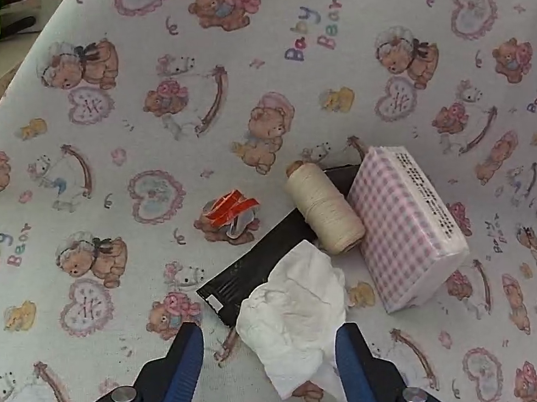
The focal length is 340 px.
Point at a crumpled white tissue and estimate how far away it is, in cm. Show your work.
Position in the image: (298, 316)
Opposite edges: (236, 321), (344, 322)
Size in the image = √((344 - 236)² + (322 - 321)²) = 108 px
True size ≈ 4.6 cm
Depth = focal length · true size / size in the image = 340 · 4.6 / 108 = 14.5 cm
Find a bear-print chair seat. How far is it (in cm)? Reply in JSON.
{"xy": [106, 316], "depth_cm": 13.3}
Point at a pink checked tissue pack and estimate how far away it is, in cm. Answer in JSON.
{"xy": [408, 228], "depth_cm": 14.1}
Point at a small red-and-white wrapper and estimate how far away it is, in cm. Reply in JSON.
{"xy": [233, 215], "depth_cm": 16.1}
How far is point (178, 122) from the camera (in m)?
0.172
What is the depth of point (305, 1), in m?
0.131
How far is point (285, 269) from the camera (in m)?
0.153
